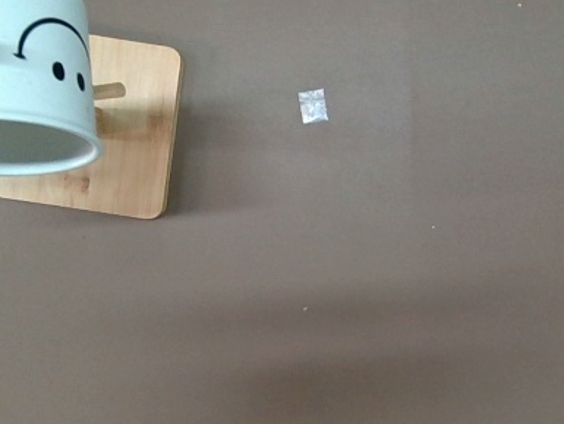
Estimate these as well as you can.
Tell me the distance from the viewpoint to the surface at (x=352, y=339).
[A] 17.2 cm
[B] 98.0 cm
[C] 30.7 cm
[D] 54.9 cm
[D]
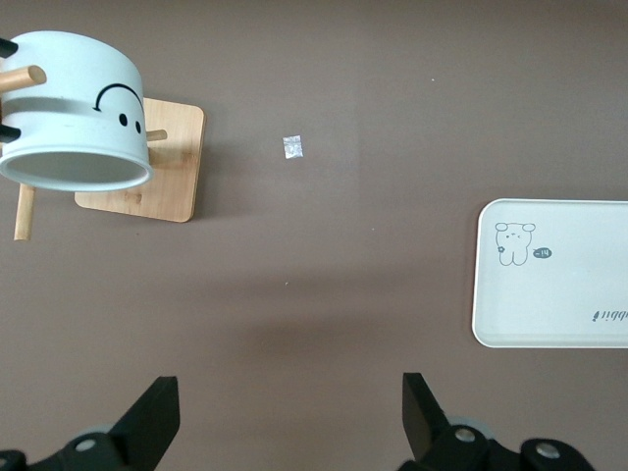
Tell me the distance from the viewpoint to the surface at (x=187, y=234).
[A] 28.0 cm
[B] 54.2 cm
[B]
